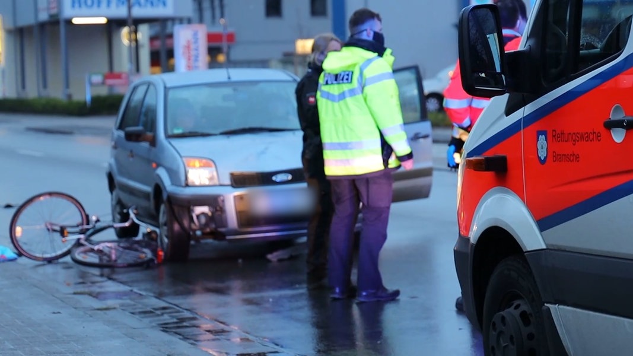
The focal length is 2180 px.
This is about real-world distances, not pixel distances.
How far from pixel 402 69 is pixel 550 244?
12874 millimetres

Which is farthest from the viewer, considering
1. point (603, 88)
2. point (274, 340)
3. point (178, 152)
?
point (178, 152)

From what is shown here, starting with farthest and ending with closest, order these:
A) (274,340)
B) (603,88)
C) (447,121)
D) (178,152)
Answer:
(447,121) → (178,152) → (274,340) → (603,88)

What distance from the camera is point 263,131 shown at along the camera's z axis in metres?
20.2

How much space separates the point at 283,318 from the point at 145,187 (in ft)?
19.8

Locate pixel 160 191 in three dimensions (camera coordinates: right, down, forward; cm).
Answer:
(-141, 13, 1967)

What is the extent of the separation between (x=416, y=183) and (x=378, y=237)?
20.1ft

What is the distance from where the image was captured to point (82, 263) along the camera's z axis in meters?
19.5

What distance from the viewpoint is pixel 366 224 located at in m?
15.1

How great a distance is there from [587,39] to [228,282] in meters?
9.79

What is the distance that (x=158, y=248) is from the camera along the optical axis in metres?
19.7

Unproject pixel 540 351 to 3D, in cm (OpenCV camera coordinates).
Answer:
(92, 71, 893)

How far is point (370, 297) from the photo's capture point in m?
15.4

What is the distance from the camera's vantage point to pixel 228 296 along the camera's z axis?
54.5 feet

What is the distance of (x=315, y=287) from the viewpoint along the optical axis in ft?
55.4

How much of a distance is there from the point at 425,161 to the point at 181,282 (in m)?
4.09

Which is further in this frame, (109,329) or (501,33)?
(109,329)

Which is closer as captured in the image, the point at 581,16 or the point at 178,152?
the point at 581,16

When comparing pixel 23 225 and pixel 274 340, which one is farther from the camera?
pixel 23 225

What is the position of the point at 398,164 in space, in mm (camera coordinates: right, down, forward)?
(565, -95, 14930)

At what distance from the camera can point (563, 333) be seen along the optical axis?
856 cm

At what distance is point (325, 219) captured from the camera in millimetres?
17750

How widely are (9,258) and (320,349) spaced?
813cm
